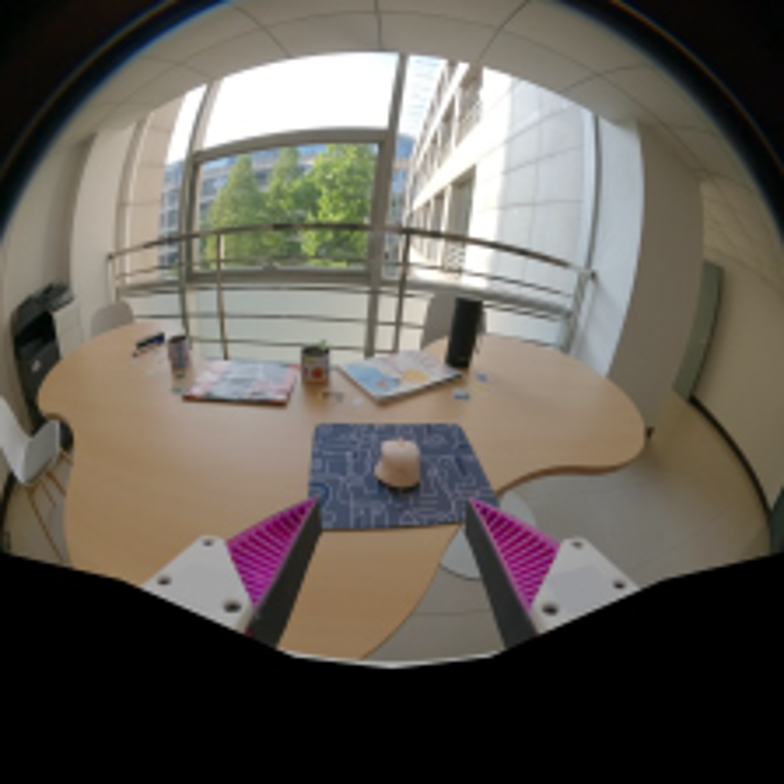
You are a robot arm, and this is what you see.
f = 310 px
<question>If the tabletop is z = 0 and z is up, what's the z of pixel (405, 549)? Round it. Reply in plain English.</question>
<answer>It's 0 centimetres up.</answer>
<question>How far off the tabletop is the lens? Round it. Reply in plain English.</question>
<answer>The camera is at 37 centimetres.</answer>
